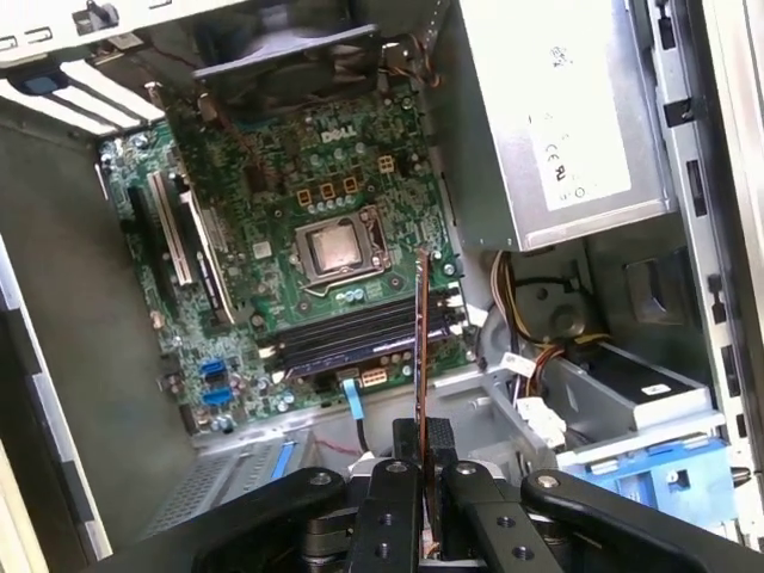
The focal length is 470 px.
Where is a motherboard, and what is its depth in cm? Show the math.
Position in the image: (277, 233)
Edge pixels: (137, 274), (440, 195)
Size in the image = sqrt((440 - 137)**2 + (274 - 195)**2) = 313 px
True size ~ 24.4 cm
Distance = focal length * true size / size in the image = 470 * 24.4 / 313 = 36.6 cm
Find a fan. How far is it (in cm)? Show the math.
Position in the image: (279, 56)
Edge pixels: (195, 75), (377, 31)
Size in the image = sqrt((377 - 195)**2 + (75 - 31)**2) = 187 px
True size ~ 8.7 cm
Distance = focal length * true size / size in the image = 470 * 8.7 / 187 = 21.9 cm
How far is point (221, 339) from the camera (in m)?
0.374
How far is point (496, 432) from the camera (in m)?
0.388
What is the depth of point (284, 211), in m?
0.366
